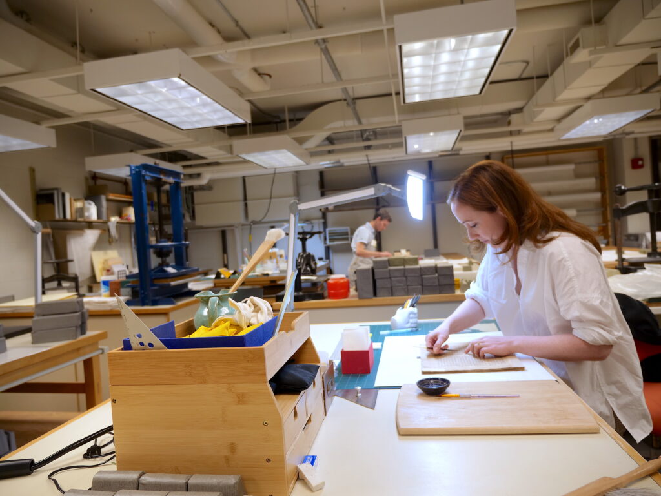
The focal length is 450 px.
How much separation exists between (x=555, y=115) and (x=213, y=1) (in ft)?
15.3

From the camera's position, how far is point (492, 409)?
119cm

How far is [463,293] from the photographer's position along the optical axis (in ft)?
12.9

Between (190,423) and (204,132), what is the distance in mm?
5896

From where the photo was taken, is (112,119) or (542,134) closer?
(112,119)

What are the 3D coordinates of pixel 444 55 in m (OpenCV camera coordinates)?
(0.72, -1.21, 2.84)

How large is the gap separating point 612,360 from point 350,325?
1238 millimetres

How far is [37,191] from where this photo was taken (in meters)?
6.23

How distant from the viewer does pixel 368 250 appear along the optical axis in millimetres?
5766

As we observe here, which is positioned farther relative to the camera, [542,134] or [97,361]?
[542,134]

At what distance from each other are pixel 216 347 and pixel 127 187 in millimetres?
8250

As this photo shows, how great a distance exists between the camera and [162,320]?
430 cm

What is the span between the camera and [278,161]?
20.1 feet

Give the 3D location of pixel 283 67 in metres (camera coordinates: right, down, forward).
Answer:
(-0.60, -2.30, 5.75)

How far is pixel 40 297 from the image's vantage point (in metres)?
3.10

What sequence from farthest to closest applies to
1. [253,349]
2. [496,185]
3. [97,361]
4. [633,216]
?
[633,216]
[97,361]
[496,185]
[253,349]

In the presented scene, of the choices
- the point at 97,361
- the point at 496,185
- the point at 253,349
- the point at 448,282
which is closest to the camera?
the point at 253,349

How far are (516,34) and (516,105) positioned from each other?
8.27ft

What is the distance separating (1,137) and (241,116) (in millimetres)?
1789

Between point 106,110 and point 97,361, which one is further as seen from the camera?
point 106,110

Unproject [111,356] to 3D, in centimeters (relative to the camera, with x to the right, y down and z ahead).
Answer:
(-48, 24, 99)

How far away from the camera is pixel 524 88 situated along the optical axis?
6812 millimetres

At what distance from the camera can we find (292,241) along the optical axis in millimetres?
1523
